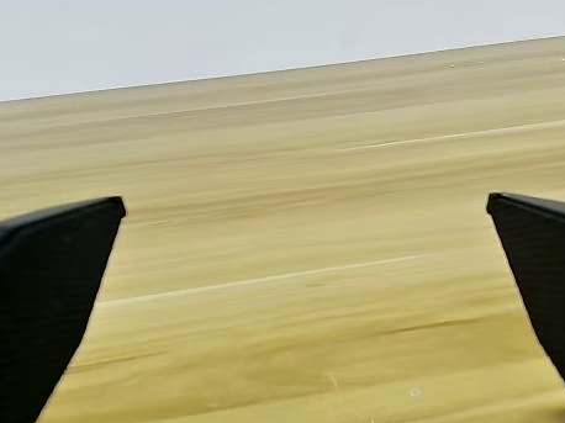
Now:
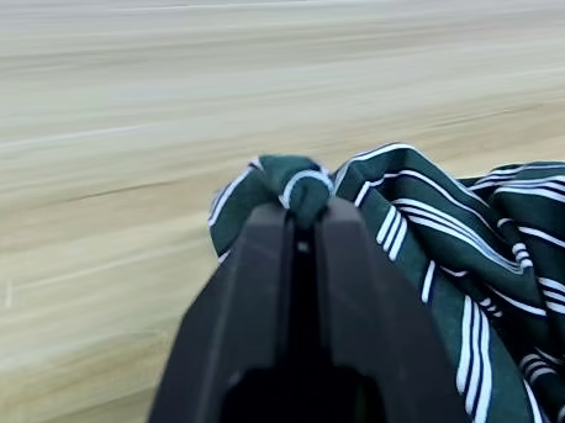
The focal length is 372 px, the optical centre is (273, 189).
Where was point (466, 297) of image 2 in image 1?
out of view
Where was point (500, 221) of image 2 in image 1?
out of view
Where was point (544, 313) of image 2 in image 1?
out of view
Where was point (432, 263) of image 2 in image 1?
out of view
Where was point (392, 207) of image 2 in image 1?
out of view
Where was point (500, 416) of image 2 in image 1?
out of view
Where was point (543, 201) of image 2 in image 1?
out of view
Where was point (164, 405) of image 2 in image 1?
on the gripper
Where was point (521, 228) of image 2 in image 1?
out of view
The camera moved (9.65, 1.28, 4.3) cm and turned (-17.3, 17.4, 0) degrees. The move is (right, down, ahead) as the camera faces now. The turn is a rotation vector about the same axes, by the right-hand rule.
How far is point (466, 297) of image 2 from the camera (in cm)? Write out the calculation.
Match in image 1: out of view, so can't triangulate
Depth by eye ≈ 12.3 cm
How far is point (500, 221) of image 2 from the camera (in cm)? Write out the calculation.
Match in image 1: out of view, so can't triangulate
Depth by eye ≈ 13.5 cm
